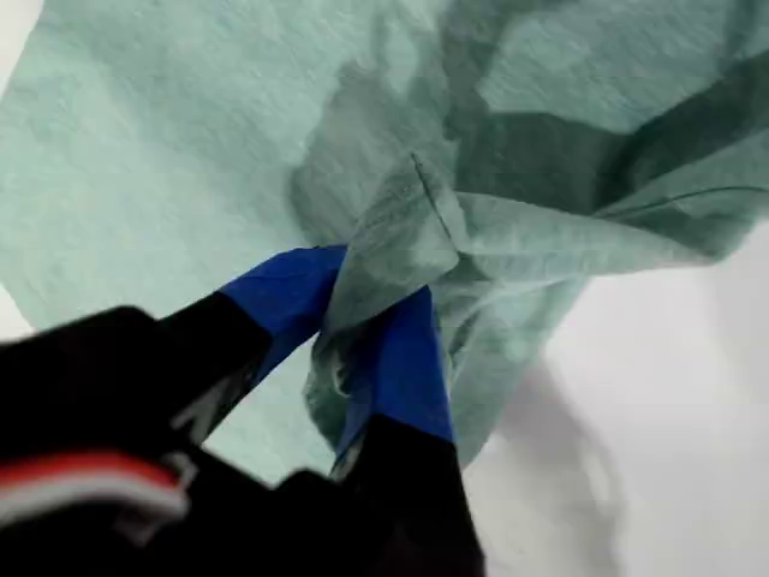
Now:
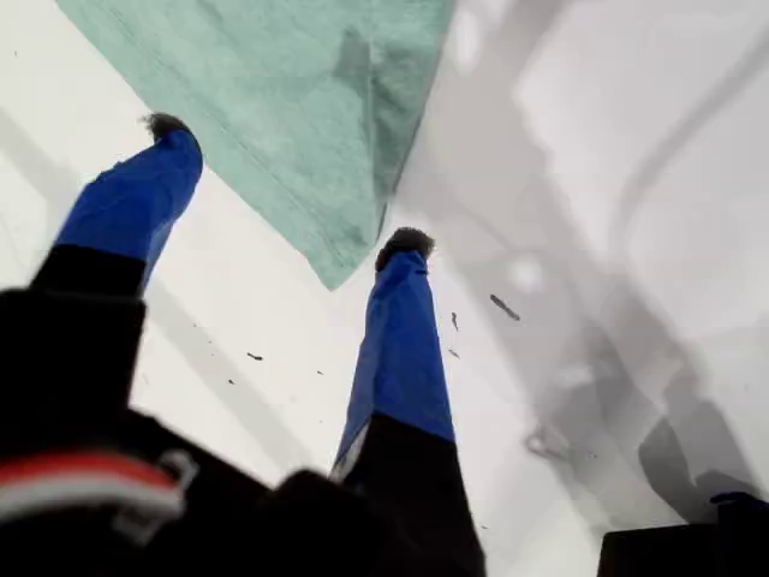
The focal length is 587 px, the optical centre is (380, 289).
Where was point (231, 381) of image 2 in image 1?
out of view
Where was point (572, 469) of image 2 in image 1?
out of view
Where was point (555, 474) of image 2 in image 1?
out of view
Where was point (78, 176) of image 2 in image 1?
hidden
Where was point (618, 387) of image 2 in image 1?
out of view
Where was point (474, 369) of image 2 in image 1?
out of view
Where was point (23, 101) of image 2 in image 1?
out of view
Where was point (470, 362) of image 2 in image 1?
out of view
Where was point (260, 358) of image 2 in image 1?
out of view
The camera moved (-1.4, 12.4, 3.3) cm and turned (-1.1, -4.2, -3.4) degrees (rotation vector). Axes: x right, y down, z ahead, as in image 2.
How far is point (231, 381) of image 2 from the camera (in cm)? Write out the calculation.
Match in image 1: out of view, so can't triangulate
Depth by eye: about 34.9 cm
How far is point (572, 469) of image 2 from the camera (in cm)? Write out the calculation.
Match in image 1: out of view, so can't triangulate
Depth by eye: about 26.7 cm
